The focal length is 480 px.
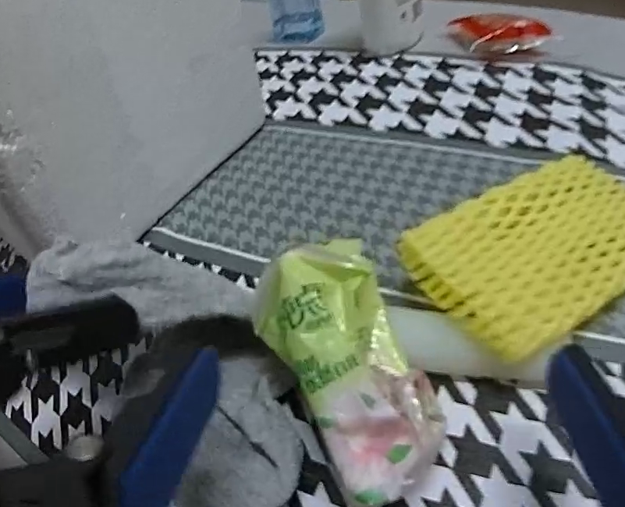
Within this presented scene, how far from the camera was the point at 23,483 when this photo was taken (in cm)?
6.9

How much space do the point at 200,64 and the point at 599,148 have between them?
0.226 meters

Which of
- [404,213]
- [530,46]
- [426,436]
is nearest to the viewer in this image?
[426,436]

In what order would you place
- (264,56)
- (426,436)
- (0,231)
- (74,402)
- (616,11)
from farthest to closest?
(616,11) > (264,56) > (0,231) > (74,402) > (426,436)

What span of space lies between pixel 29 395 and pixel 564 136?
30.7 cm

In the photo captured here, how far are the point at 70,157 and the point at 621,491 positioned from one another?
22.6cm

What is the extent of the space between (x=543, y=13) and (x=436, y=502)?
44.4cm

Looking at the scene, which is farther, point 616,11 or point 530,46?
point 616,11

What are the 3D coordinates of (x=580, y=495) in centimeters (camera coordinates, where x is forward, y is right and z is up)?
(11.4, 7.7, -7.5)

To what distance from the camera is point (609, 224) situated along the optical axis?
164 millimetres

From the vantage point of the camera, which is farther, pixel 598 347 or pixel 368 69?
pixel 368 69

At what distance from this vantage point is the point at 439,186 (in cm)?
22.9

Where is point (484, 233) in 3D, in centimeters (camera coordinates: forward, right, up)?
(16.9, 6.4, 0.7)

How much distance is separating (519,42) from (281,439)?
1.039 ft

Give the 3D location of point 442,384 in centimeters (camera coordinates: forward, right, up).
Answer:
(15.5, 4.3, -4.5)

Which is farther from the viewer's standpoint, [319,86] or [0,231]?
[319,86]

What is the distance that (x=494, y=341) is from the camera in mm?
139

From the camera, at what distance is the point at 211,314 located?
155 millimetres

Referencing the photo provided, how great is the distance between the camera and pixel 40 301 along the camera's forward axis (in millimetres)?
142

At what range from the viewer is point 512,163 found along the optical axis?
0.232 meters

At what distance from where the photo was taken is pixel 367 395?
124mm

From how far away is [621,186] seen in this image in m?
0.179

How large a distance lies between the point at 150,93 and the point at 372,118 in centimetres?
13.8
